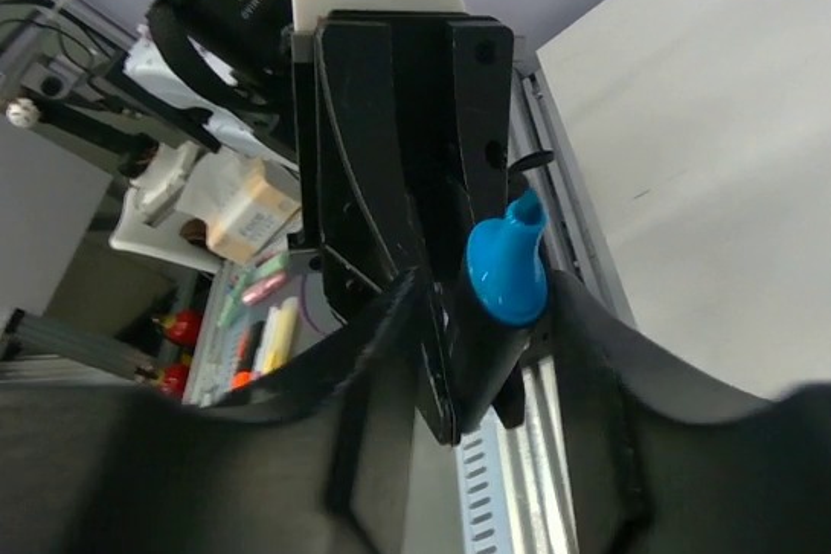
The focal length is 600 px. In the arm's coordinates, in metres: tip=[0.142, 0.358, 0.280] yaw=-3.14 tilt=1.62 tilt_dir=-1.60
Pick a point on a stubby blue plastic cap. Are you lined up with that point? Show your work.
Stubby blue plastic cap: at (506, 273)
Spot straight below the gripper: (805, 525)
Gap right in the picture: about 0.017 m (measured parallel to the ground, though from here the point appears left of the landing spot)
Gap up in the picture: about -0.014 m (measured parallel to the ground, though from here the point appears above the landing spot)
Picture right, in the arm's axes = (cos(yaw), sin(yaw)) = (cos(-3.14), sin(-3.14)) = (-1.000, -0.002)
Picture up, in the arm's axes = (-sin(yaw), cos(yaw)) = (0.002, -1.000)
Move = gap right * picture right + gap up * picture up = 0.017 * (-1.000, -0.002) + (-0.014) * (0.002, -1.000) = (-0.017, 0.014) m
Target = tip + move = (0.142, 0.358) + (-0.017, 0.014) = (0.125, 0.372) m
Length of the move = sqrt((-0.017)^2 + 0.014^2) = 0.022 m
Lined up (within 0.02 m)? 0.022 >= 0.02, so no
